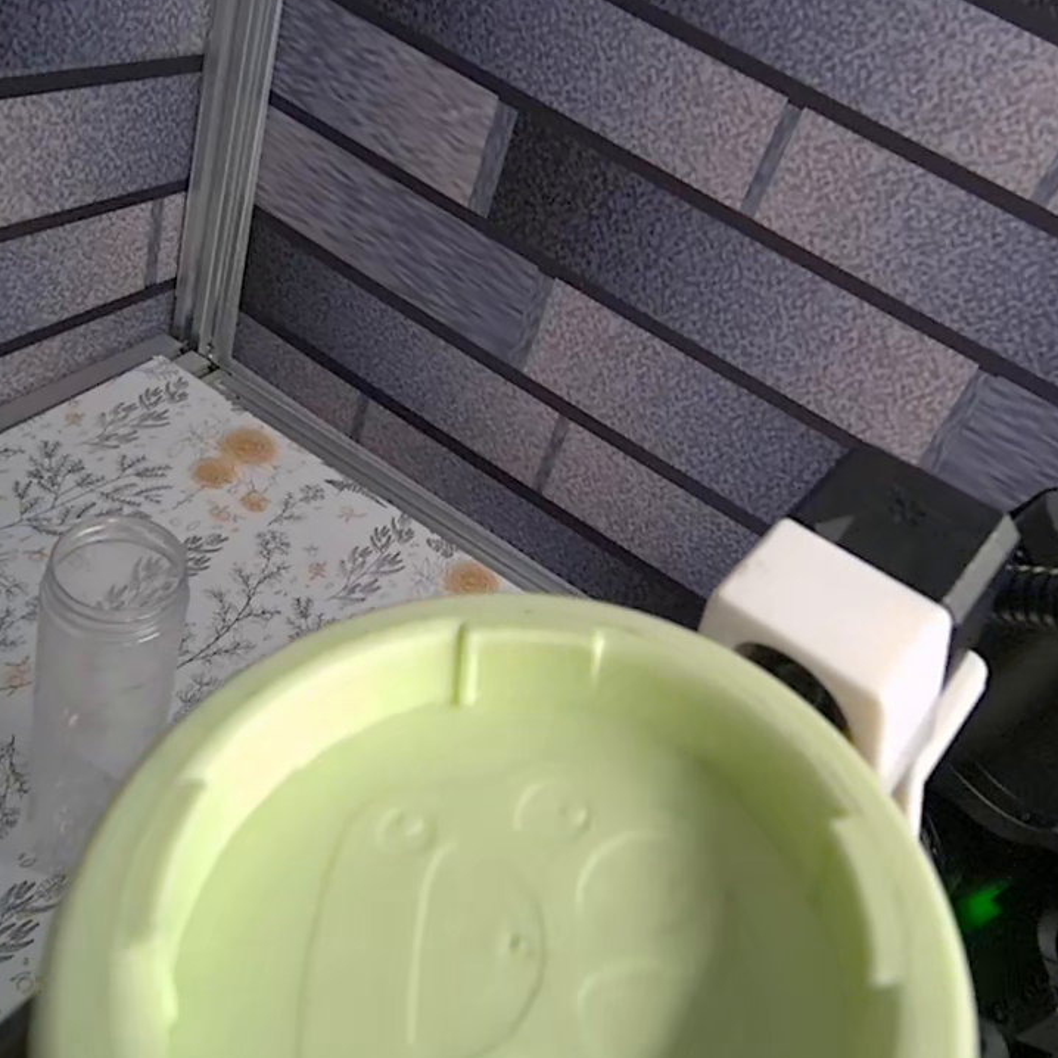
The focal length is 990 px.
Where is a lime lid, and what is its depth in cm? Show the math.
Position in the image: (520, 993)
Endpoints: (41, 972), (967, 972)
Size in the image = 967 − 41 = 926 px
Actual size ≈ 7.2 cm
Depth = focal length × actual size / size in the image = 990 × 7.2 / 926 = 7.7 cm
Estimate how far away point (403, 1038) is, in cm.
7.9
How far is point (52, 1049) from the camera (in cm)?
7.1
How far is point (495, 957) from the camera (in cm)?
8.4
